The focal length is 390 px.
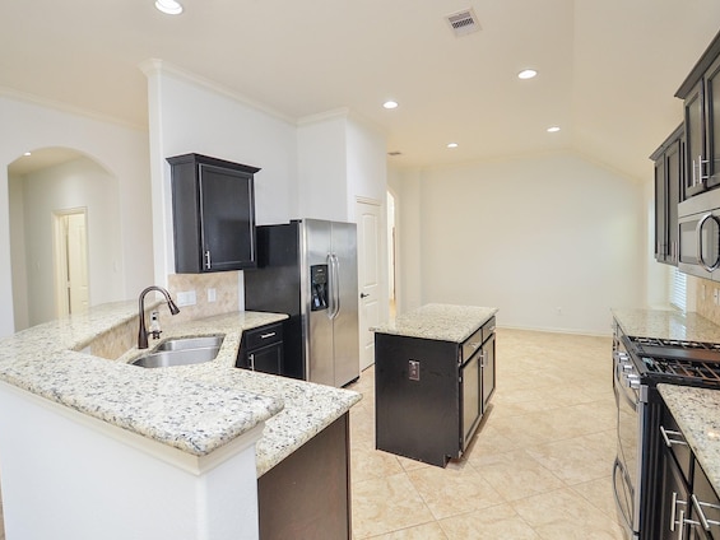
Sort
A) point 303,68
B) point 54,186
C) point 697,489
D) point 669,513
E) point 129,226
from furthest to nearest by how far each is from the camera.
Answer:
point 54,186
point 129,226
point 303,68
point 669,513
point 697,489

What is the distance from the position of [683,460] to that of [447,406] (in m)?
1.34

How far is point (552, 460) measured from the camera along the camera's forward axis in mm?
2537

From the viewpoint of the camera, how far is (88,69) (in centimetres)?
308

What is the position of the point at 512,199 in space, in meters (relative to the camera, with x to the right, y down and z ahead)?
(2.52, -1.16, 6.23)

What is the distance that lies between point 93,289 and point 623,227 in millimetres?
7330

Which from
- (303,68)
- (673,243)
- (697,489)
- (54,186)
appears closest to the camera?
(697,489)

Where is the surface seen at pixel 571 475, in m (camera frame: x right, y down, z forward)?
(1.32, 1.28, 2.35)

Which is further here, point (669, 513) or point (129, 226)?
point (129, 226)

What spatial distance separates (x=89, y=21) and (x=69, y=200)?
3.83 metres

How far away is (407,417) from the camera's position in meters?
2.61

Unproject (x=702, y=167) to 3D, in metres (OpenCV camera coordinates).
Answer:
(1.55, -0.46, 1.68)

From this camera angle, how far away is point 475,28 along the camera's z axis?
254 cm

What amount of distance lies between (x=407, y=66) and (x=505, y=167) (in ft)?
12.3

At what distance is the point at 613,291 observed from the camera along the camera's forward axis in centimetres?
557

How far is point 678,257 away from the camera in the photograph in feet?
6.49

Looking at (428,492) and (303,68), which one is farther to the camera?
(303,68)

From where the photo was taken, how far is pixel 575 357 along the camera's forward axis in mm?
4750

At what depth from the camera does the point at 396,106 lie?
397 cm

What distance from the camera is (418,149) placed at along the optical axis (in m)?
5.71

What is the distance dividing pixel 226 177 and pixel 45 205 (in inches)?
177

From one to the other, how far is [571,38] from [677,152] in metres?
1.07

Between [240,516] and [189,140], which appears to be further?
[189,140]
